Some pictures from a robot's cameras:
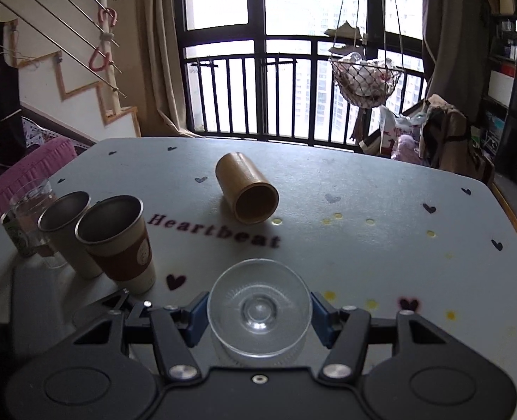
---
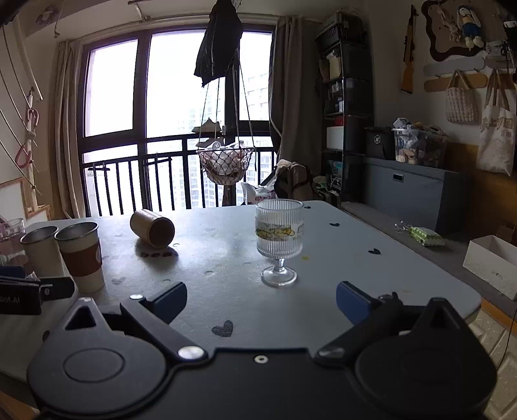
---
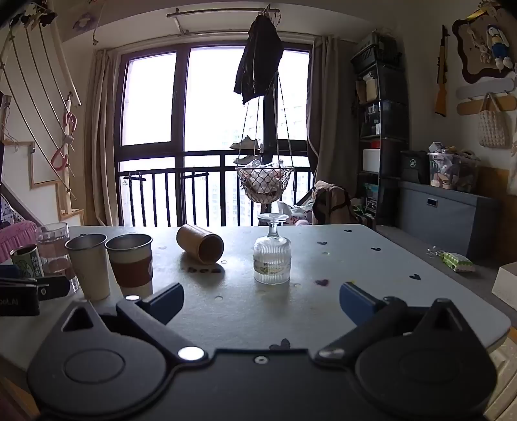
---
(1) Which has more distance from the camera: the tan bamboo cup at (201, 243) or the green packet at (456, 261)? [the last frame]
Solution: The farther one is the green packet.
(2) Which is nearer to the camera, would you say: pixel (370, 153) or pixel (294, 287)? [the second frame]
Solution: I'd say pixel (294, 287).
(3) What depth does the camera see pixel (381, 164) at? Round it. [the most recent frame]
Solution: It's roughly 152 centimeters from the lens.
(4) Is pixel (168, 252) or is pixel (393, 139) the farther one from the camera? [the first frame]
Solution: Pixel (393, 139) is farther.
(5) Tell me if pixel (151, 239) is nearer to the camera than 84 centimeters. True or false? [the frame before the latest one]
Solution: True
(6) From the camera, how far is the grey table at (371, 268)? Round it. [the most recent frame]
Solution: I'd say 48 centimeters.
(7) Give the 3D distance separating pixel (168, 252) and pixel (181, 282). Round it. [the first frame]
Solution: 6 centimeters or so.
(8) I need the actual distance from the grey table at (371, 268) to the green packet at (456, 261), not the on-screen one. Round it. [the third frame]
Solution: I'd say 71 centimeters.
